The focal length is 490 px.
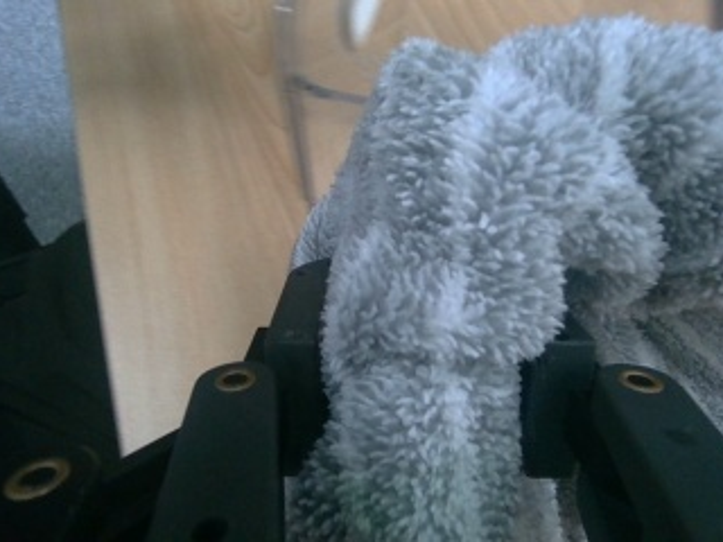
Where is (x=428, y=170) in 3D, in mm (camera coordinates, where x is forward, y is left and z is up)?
(69, -9, 14)

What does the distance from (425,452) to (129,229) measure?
7.69 inches

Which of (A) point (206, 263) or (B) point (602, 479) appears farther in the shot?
(A) point (206, 263)

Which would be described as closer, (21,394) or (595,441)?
(595,441)

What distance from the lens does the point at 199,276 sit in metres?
0.21

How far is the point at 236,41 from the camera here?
0.27 m

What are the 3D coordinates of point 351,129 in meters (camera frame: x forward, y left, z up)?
(0.246, 0.005, 0.071)

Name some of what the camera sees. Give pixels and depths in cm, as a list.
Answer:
- towel (518, 204): 6.8 cm

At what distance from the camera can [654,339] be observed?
106 mm

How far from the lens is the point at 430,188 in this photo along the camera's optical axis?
0.227 ft

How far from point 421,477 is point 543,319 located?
2.8 centimetres

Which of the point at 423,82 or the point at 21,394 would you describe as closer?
the point at 423,82

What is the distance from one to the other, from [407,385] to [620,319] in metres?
0.06

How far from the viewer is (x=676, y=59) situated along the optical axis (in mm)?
74

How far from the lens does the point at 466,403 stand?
69 mm

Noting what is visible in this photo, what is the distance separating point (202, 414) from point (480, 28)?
0.28 metres

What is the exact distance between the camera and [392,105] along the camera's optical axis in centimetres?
7.3

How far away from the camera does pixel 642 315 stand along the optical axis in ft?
0.34
